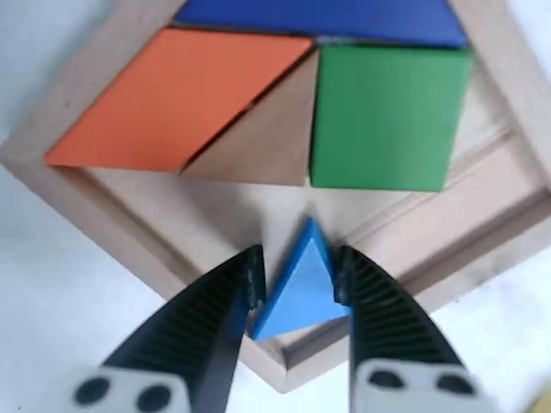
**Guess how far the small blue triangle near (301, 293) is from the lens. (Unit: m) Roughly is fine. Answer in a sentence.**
The depth is 0.12 metres.

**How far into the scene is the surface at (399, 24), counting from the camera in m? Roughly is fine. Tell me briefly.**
Roughly 0.08 metres.

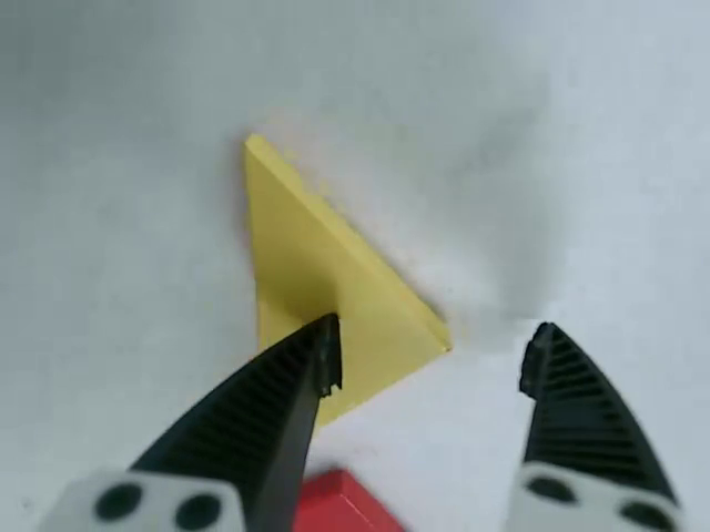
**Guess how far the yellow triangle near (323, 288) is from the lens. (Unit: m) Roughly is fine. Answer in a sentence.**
The depth is 0.12 metres.

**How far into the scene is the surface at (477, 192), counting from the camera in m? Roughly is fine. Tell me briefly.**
Roughly 0.11 metres.

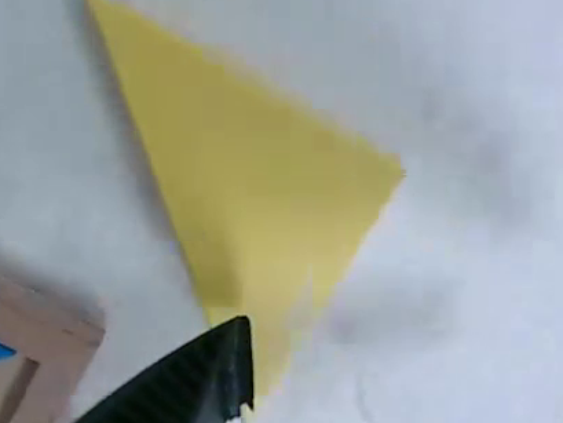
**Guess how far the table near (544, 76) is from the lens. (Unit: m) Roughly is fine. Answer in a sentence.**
The depth is 0.13 metres.

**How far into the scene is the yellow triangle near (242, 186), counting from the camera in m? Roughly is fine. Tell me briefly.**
Roughly 0.13 metres.

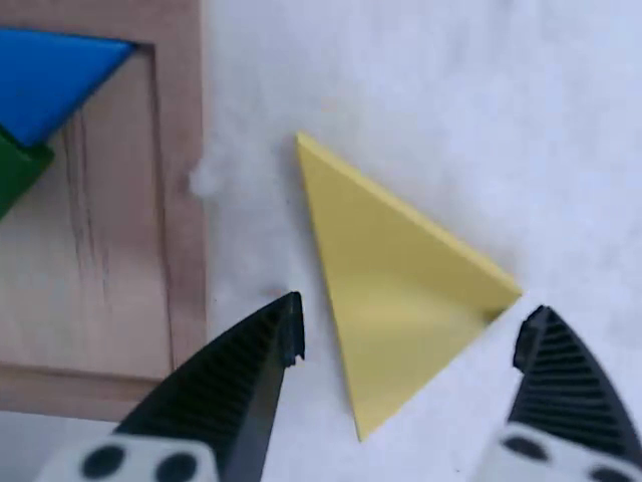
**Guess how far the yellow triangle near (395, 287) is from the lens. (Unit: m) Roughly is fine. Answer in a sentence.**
The depth is 0.11 metres.

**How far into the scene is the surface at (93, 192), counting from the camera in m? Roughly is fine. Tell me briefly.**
Roughly 0.11 metres.

